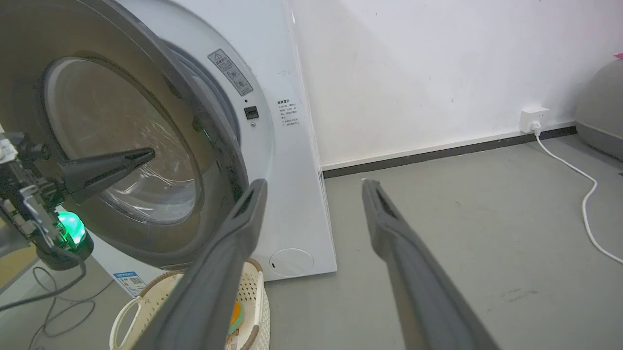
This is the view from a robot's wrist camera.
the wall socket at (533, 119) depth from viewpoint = 950 mm
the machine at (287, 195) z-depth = 506 mm
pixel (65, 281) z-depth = 850 mm
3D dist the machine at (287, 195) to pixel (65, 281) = 1011 mm
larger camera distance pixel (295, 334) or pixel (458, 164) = Pixel (458, 164)
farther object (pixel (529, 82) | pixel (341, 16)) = Pixel (529, 82)
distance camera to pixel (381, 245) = 88 mm
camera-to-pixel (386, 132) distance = 978 mm
